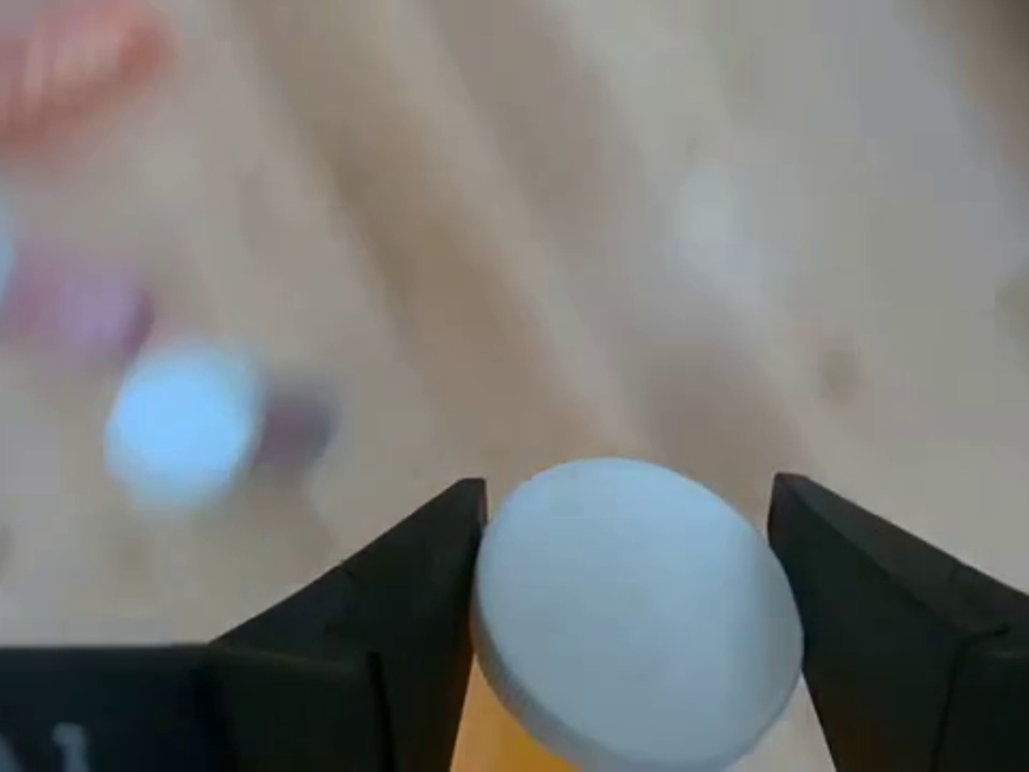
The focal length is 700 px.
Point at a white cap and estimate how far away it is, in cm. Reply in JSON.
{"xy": [637, 625], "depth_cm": 9.0}
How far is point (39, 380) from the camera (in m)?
0.19
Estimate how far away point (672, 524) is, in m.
0.10
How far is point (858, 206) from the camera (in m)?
0.19
